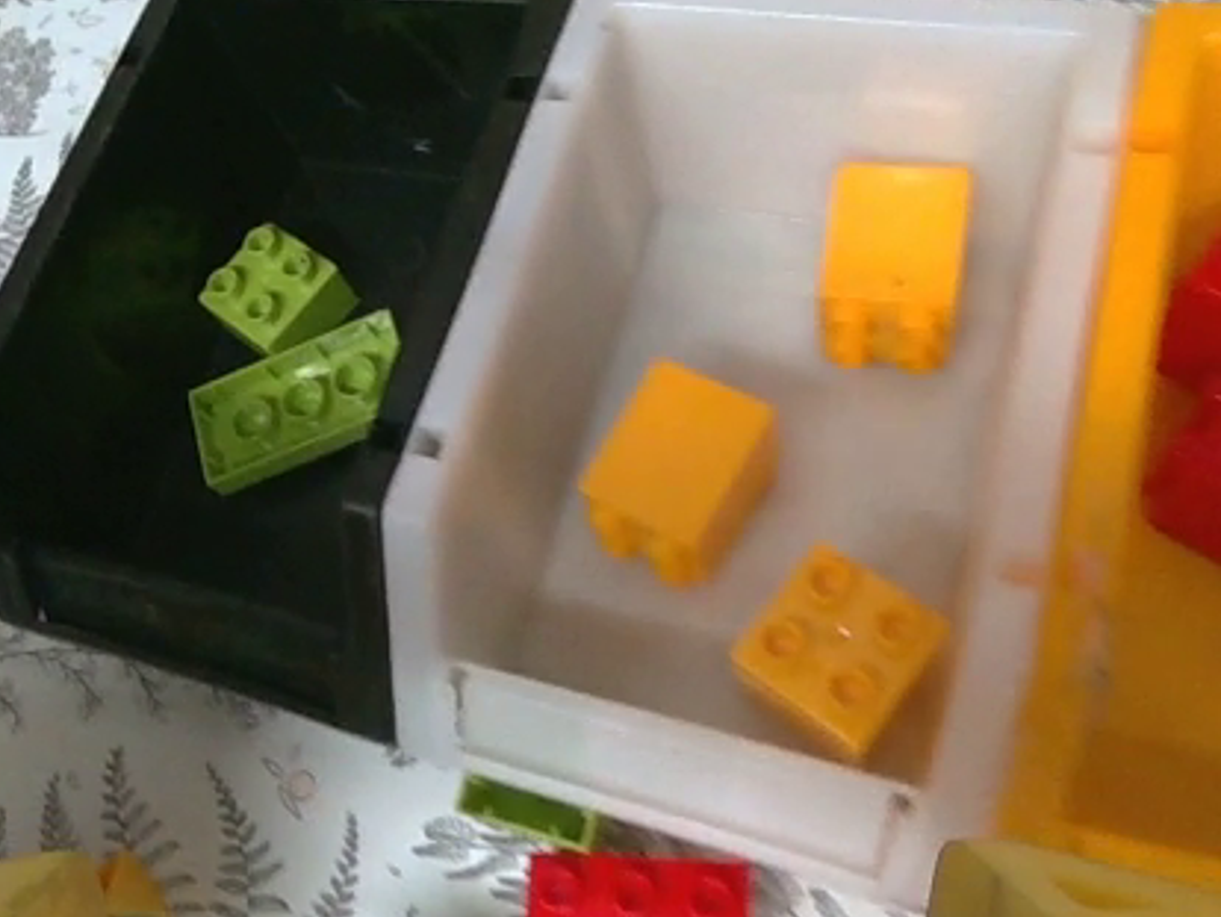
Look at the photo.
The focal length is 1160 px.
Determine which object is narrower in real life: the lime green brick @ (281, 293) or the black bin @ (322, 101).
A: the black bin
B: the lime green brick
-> B: the lime green brick
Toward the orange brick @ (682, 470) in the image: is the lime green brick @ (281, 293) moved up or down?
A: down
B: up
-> A: down
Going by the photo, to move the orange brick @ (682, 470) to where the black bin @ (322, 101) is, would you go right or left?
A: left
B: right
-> A: left
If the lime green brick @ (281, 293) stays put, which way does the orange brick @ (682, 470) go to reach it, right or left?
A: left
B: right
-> A: left
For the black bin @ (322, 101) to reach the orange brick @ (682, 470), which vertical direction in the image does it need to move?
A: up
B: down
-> B: down
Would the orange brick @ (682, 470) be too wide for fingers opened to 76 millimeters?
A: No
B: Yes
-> A: No
